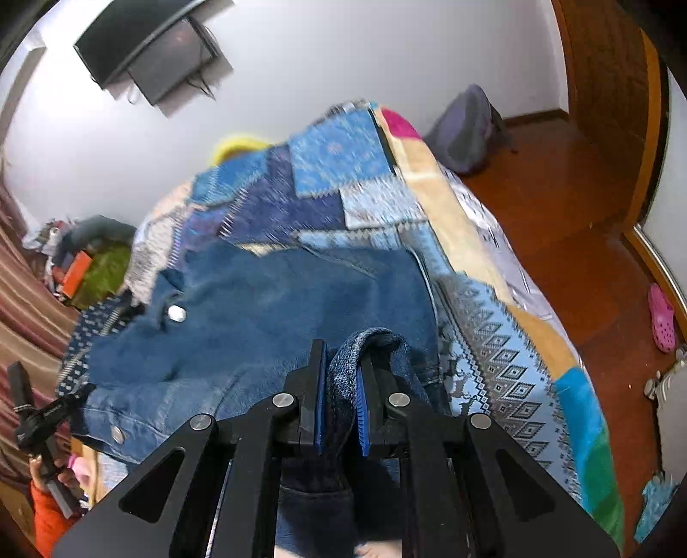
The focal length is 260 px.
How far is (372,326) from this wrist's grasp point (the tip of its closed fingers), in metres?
0.04

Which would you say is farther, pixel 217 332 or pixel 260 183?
pixel 260 183

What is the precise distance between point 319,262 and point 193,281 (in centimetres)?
15.2

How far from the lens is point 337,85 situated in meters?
0.98

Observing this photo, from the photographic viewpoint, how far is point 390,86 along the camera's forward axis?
3.295 ft

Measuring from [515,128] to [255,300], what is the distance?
178.5 centimetres

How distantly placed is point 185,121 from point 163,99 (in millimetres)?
182

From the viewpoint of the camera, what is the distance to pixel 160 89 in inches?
29.32

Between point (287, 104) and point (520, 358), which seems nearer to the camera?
point (520, 358)

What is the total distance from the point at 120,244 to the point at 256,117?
1.20m

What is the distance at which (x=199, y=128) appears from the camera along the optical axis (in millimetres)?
1017

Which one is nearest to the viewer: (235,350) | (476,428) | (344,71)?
(476,428)

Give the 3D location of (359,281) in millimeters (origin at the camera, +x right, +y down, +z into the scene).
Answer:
(17, -2, 184)

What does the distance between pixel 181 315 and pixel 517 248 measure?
38.56 inches

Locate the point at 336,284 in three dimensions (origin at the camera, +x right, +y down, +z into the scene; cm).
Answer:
(0.1, 0.0, 18.4)

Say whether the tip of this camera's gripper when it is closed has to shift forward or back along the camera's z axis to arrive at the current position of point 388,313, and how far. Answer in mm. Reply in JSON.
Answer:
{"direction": "forward", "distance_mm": 37}

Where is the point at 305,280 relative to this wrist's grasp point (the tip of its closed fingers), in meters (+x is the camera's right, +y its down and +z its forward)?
(-0.023, -0.039, 0.064)

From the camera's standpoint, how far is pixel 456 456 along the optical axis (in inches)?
2.41

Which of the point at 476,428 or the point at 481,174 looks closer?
the point at 476,428

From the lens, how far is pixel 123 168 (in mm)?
1030

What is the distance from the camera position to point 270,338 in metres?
0.17

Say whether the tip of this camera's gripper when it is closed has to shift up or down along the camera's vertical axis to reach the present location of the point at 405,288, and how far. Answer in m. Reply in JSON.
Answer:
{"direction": "up", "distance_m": 0.034}

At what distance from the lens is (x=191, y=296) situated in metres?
0.25

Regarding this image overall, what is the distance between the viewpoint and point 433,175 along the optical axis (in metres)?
0.45

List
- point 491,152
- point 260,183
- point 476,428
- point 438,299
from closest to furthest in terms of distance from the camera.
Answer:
point 476,428 → point 438,299 → point 260,183 → point 491,152

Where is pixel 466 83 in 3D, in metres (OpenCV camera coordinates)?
(0.701, -1.071, 0.977)

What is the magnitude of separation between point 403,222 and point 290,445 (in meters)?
0.36
